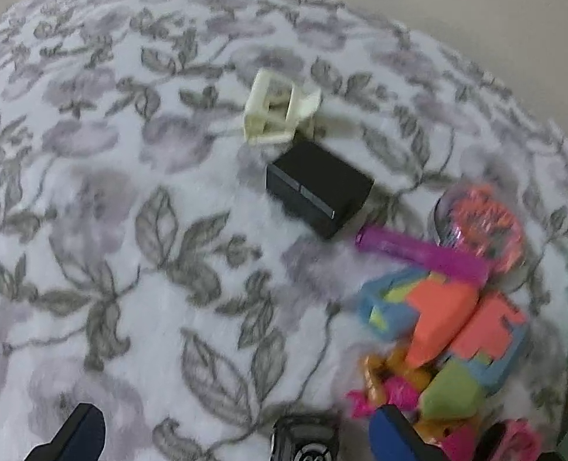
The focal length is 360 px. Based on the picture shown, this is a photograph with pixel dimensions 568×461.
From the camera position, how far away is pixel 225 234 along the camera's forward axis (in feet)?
0.688

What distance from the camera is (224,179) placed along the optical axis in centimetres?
22.8

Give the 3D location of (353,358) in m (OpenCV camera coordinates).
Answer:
(0.039, 0.067, 0.184)

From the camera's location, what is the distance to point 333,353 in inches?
7.23

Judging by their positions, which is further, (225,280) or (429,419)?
(225,280)

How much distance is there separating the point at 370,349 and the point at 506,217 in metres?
0.130

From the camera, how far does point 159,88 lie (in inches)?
10.59

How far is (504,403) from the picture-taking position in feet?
0.591

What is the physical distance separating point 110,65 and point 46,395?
283 mm

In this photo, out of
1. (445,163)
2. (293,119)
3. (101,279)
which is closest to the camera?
(101,279)

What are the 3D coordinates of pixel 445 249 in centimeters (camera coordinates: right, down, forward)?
(9.2, 0.7, 19.2)

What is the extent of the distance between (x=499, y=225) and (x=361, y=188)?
98mm

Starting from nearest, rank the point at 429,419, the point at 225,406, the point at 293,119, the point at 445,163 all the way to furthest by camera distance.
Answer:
the point at 429,419 < the point at 225,406 < the point at 293,119 < the point at 445,163

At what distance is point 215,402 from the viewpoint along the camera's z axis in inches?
6.47

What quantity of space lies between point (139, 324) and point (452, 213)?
0.640 ft

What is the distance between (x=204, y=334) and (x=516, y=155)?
312 mm

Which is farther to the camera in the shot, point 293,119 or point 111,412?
point 293,119

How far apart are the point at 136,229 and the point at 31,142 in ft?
0.461

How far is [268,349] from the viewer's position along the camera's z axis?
0.181m

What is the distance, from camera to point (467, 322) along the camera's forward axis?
17.7 cm

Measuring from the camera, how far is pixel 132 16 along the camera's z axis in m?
0.334

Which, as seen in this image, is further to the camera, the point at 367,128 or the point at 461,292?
the point at 367,128

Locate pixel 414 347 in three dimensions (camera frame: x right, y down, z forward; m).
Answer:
(0.066, 0.054, 0.163)
